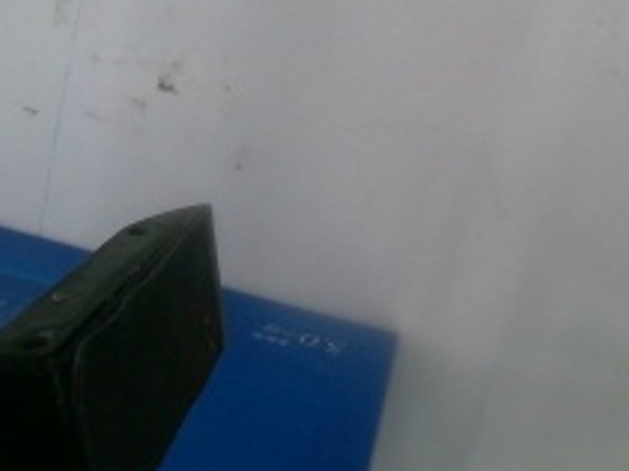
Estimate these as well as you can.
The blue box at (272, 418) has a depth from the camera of 20.3 centimeters.
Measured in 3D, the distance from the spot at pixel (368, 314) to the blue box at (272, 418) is 8.2 centimeters.
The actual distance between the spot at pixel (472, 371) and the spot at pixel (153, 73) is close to 17.9 centimeters.
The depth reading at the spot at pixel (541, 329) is 26.0 centimeters.
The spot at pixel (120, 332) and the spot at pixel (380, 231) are 19.8 centimeters apart.
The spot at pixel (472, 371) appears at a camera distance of 27.1 centimeters.
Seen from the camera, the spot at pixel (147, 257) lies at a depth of 8.1 centimeters.
